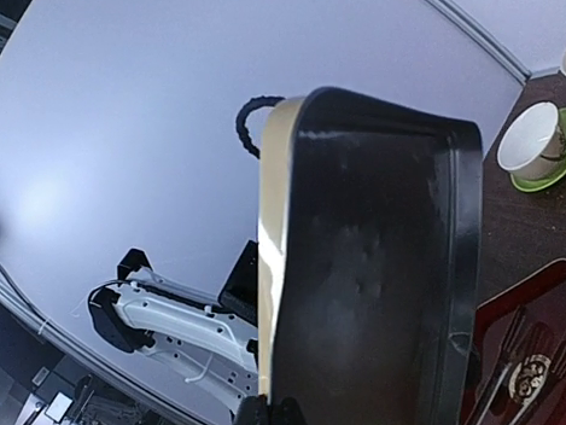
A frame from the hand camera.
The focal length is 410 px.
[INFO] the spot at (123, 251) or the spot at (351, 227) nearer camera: spot at (351, 227)
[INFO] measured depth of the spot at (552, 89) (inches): 23
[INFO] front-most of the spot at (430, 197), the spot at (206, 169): spot at (430, 197)
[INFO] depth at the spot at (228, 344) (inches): 15
